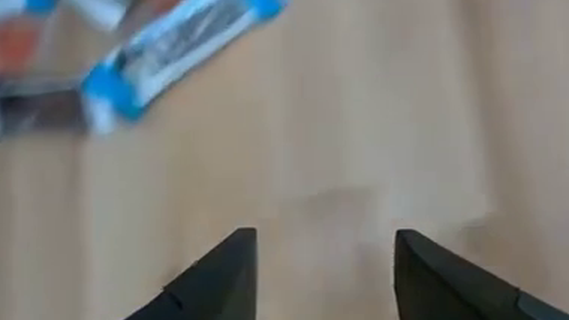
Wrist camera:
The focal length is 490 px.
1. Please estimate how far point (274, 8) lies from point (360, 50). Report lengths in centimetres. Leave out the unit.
4.5
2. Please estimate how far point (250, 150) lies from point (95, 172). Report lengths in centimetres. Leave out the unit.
7.9
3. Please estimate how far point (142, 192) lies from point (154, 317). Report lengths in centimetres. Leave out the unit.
16.5
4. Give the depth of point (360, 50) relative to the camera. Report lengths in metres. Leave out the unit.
0.209
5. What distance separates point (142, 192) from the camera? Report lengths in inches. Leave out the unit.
8.8
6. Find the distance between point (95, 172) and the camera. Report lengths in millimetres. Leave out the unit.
233
